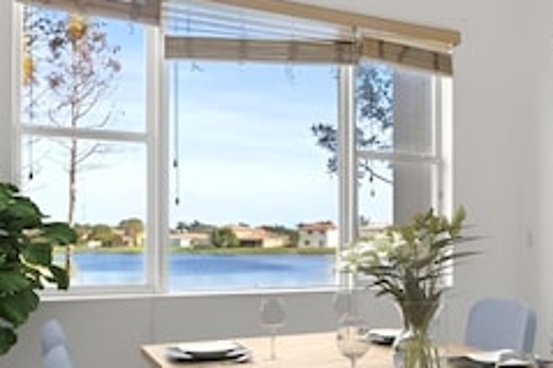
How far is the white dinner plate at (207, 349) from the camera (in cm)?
248.1
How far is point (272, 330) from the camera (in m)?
2.432
